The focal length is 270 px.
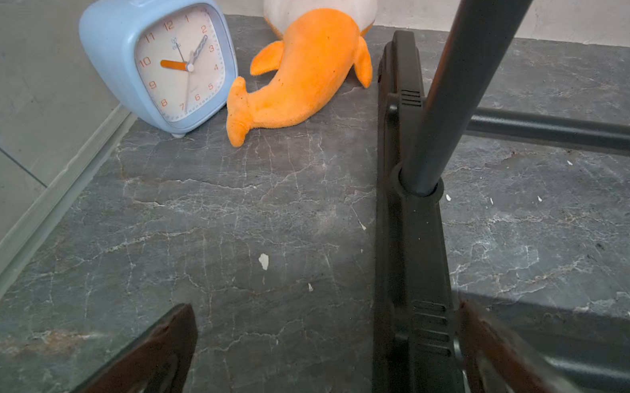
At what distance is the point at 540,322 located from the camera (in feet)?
0.517

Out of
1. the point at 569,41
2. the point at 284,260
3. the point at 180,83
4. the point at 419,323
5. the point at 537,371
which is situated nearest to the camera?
the point at 537,371

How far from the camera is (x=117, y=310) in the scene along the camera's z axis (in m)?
0.166

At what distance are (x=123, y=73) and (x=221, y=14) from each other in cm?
8.4

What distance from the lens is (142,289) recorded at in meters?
0.172

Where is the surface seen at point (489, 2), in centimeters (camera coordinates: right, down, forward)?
(5.9, -6.1, 8.3)

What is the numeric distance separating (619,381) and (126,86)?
0.312m

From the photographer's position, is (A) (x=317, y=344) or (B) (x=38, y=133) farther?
(B) (x=38, y=133)

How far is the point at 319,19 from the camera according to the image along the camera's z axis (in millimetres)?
225

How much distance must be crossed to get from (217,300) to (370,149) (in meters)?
0.155

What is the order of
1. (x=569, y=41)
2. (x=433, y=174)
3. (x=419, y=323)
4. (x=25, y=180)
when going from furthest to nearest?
(x=569, y=41) > (x=25, y=180) > (x=433, y=174) > (x=419, y=323)

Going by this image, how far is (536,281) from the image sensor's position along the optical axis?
17.0 centimetres

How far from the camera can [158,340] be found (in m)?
0.084

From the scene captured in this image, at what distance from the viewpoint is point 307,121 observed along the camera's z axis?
247 millimetres

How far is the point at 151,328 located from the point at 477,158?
9.53 inches

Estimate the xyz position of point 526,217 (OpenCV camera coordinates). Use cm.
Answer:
(15.6, 1.4, 19.4)

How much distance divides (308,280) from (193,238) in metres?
0.083

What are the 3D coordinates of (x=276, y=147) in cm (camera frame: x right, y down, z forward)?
(-3.3, -4.1, 23.0)

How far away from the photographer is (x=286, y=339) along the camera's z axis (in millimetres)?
156

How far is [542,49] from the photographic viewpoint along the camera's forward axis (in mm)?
322

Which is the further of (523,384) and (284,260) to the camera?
(284,260)

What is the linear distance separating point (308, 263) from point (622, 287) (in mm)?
198

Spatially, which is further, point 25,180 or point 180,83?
point 25,180
